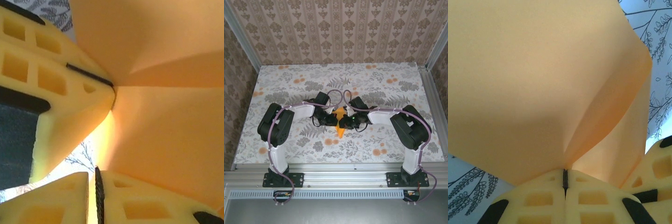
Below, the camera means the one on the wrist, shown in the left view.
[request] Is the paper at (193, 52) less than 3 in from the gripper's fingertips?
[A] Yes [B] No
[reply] [A]
